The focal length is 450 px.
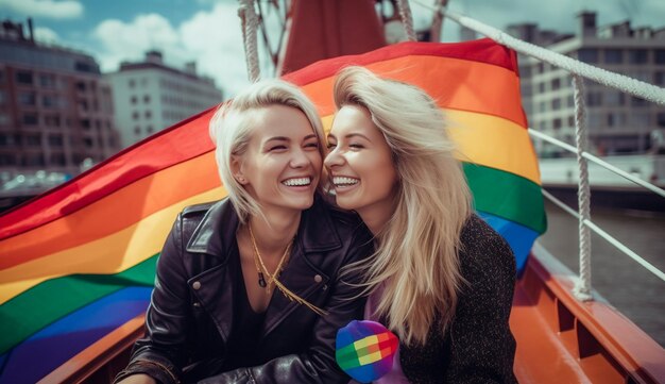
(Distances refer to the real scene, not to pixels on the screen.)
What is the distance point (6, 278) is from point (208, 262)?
1.37 m

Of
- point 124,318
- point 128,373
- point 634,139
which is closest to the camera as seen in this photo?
point 128,373

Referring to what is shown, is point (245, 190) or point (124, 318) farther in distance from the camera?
point (124, 318)

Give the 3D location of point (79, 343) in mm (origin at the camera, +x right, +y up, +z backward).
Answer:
(-1357, -808, -2432)

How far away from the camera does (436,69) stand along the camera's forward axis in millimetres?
2557

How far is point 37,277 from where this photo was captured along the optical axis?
2.42 meters

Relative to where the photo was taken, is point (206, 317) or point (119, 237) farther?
point (119, 237)

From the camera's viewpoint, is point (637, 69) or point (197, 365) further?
point (637, 69)

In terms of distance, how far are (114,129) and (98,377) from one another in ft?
209

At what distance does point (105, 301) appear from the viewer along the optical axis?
2504 millimetres

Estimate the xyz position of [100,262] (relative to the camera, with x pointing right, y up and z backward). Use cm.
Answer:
(-128, -39, -250)

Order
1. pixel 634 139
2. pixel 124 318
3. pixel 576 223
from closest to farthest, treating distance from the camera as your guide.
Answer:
pixel 124 318, pixel 576 223, pixel 634 139

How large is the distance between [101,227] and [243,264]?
3.68 ft

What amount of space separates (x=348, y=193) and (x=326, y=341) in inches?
22.3

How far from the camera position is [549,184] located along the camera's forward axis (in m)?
20.9

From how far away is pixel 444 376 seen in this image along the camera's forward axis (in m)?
1.65

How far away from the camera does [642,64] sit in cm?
4728

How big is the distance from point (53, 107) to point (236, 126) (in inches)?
2270

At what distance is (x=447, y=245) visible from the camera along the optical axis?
155 centimetres

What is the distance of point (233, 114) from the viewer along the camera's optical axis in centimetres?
186

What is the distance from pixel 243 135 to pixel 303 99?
0.28 m

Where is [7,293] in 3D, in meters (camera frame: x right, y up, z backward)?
(-1.69, -0.52, -2.36)

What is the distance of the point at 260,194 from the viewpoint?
5.90 feet
